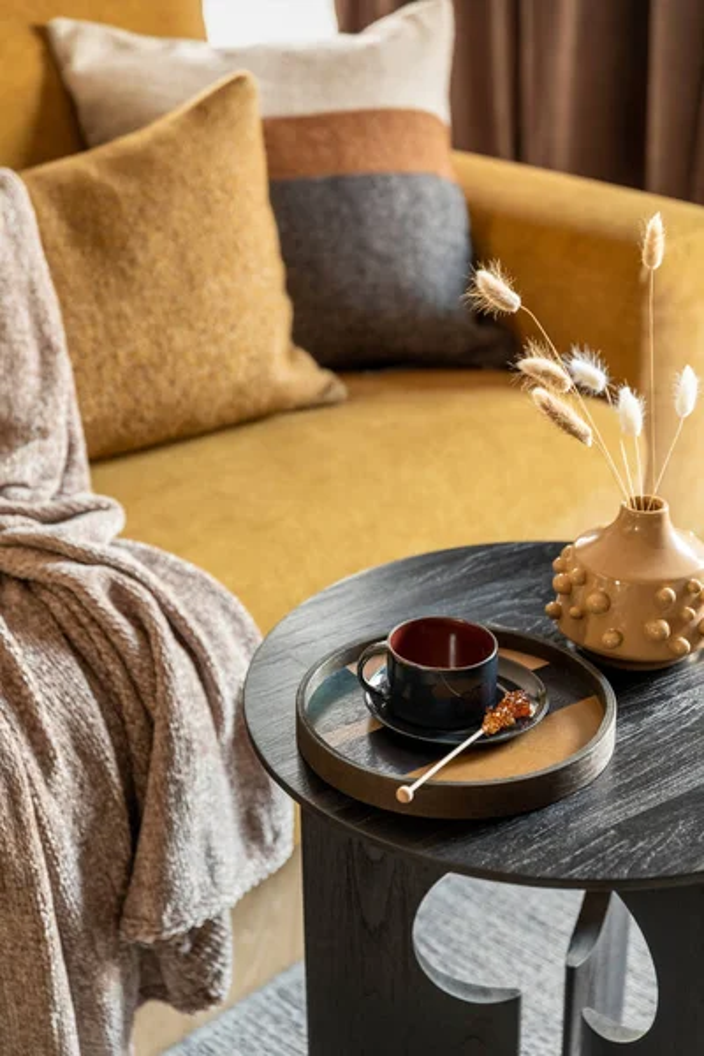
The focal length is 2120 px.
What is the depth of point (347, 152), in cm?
227.3
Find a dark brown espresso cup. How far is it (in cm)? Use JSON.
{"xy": [435, 673], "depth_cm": 148.1}
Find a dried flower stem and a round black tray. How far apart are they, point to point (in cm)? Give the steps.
Dried flower stem: pixel (652, 263), depth: about 157.9 cm
Round black tray: pixel (472, 771), depth: about 147.6 cm
Difference in the image plane: about 39.2 cm
Depth difference = 157.9 - 147.6 = 10.3 cm
Total distance = sqrt(difference in the image plane^2 + depth difference^2) = sqrt(39.2^2 + 10.3^2) = 40.5 cm
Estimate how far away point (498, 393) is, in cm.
227.6
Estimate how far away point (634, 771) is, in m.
1.497
